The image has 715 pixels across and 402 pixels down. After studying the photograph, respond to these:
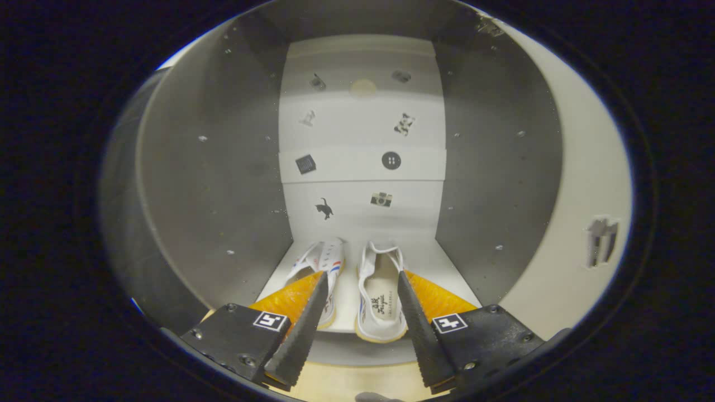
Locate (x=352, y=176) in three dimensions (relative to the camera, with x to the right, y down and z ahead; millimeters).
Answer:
(-22, -74, 363)

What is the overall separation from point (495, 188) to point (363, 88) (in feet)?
1.041

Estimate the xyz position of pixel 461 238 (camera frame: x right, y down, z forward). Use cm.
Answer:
(17.5, 6.2, 29.2)

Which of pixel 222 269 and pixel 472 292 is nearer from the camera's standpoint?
pixel 222 269

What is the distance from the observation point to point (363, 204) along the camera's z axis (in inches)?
15.21

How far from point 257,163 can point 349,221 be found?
0.768 ft

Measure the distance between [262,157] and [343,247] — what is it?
0.858 feet

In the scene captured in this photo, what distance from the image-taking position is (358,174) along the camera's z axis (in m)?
0.361

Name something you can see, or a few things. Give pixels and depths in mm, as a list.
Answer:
- cabinet (496,184): 190 mm

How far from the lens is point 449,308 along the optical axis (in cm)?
8.3

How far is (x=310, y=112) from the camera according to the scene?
1.025 ft

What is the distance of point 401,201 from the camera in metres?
0.382

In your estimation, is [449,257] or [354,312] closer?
[354,312]

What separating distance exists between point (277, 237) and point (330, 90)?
360 mm

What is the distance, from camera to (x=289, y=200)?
38.4 cm

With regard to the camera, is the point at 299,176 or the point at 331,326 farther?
the point at 299,176

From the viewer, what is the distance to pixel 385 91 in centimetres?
29.4

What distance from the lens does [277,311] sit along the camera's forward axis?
0.080 m
